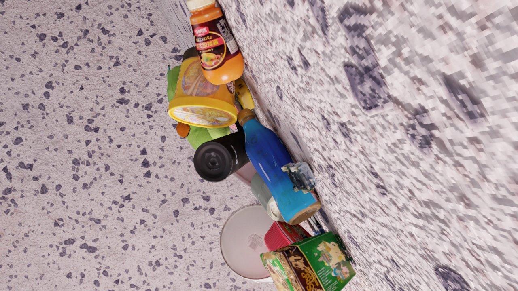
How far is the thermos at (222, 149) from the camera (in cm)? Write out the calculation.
Edge pixels: (194, 168), (244, 137)
True size across the line of sight ≈ 11.1 cm
Size in pixels = sqrt((244 - 194)^2 + (168 - 137)^2) = 59 px
Focal length ≈ 370 px
Distance from the camera = focal length * true size / size in pixels = 370 * 11.1 / 59 = 69.6 cm
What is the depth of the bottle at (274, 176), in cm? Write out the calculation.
Edge pixels: (244, 108), (306, 219)
True size across the line of sight ≈ 21.4 cm
Size in pixels = sqrt((306 - 244)^2 + (219 - 108)^2) = 127 px
Distance from the camera = focal length * true size / size in pixels = 370 * 21.4 / 127 = 62.3 cm
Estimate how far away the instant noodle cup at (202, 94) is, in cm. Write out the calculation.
Edge pixels: (195, 47), (195, 126)
True size across the line of sight ≈ 14.0 cm
Size in pixels = 126 - 47 = 79 px
Distance from the camera = focal length * true size / size in pixels = 370 * 14.0 / 79 = 65.6 cm
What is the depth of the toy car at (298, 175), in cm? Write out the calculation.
Edge pixels: (289, 163), (307, 192)
True size across the line of sight ≈ 4.9 cm
Size in pixels = sqrt((307 - 289)^2 + (192 - 163)^2) = 34 px
Distance from the camera = focal length * true size / size in pixels = 370 * 4.9 / 34 = 53.3 cm
